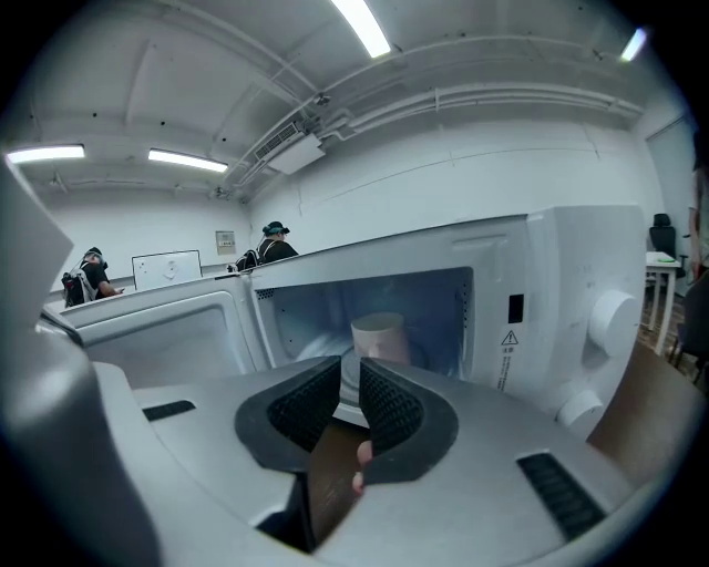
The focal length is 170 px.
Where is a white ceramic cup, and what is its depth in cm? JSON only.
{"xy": [378, 333], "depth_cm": 20.6}
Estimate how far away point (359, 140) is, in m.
2.18
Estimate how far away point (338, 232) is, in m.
2.61
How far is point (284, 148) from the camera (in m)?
2.07
